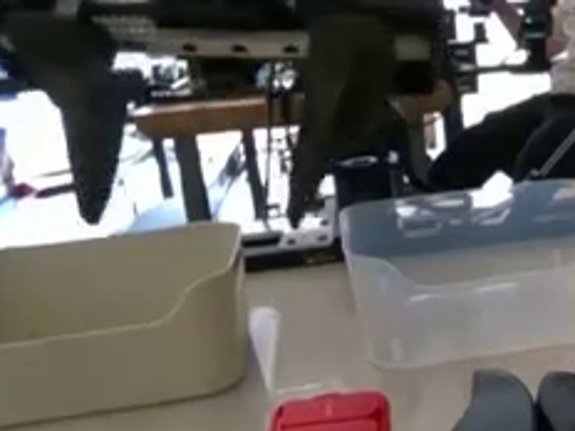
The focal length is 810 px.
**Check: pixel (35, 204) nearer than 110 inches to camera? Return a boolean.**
False

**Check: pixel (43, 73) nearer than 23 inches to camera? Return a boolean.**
True

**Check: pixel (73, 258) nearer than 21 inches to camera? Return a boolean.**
False

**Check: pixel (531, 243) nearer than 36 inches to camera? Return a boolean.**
True

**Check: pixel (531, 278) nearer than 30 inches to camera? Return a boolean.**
True

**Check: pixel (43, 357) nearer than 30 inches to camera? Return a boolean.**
True

